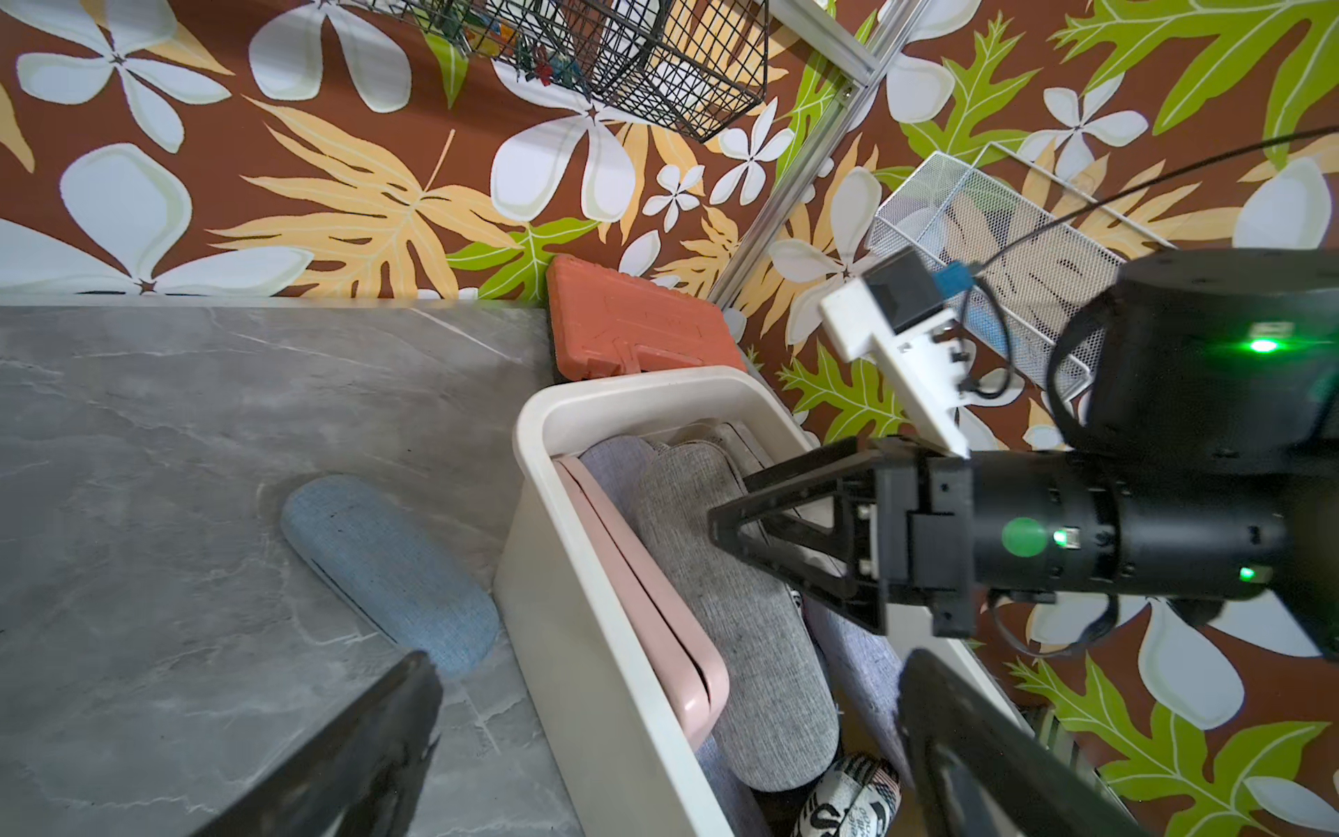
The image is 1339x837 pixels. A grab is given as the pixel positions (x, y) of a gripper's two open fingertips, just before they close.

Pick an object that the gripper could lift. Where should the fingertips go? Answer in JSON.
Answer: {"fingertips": [[334, 635], [442, 536]]}

